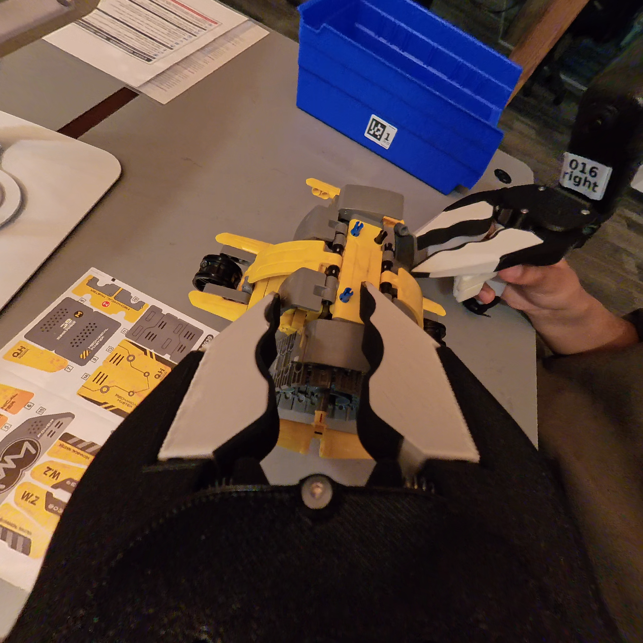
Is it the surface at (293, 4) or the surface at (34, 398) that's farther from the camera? The surface at (293, 4).
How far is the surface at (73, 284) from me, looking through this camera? About 0.233 meters.
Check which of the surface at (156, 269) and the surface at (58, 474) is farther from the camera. The surface at (156, 269).
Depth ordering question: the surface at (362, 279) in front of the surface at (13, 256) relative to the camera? Yes.
